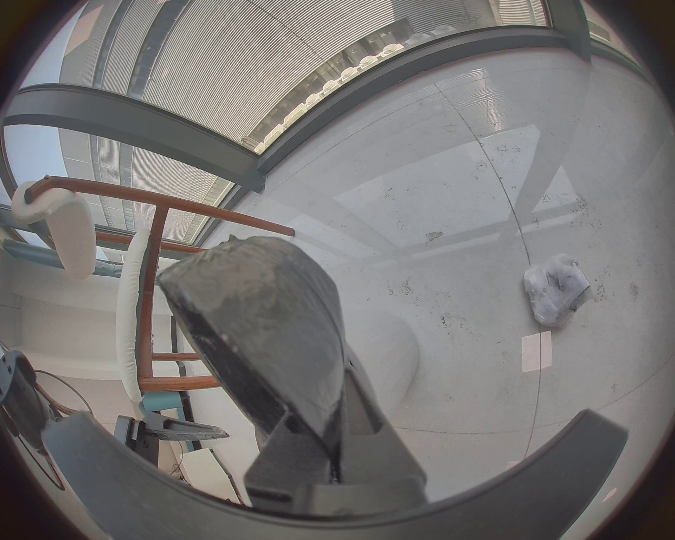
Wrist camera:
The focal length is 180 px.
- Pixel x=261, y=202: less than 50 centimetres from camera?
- No
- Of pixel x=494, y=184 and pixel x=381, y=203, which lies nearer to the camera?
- Pixel x=494, y=184
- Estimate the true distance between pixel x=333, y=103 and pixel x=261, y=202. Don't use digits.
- Fifty-one centimetres
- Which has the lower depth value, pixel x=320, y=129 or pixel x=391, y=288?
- Pixel x=391, y=288
